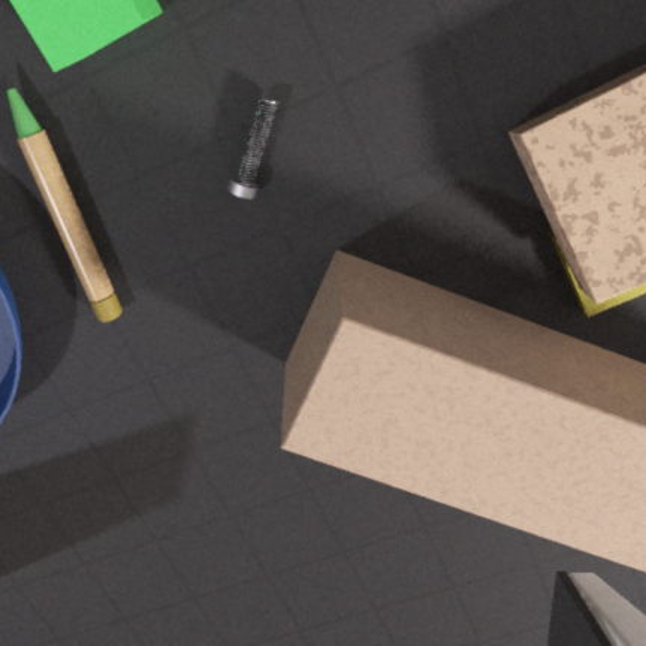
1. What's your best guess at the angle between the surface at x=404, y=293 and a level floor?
90°
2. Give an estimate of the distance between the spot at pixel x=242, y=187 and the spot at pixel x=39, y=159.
85 millimetres
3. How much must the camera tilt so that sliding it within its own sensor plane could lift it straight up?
63°
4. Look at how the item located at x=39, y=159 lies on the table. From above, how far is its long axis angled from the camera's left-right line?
74°
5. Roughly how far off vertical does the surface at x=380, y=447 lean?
90°
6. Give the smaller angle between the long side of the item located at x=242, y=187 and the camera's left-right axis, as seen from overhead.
71°
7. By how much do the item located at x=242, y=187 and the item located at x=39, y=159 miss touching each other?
66 millimetres
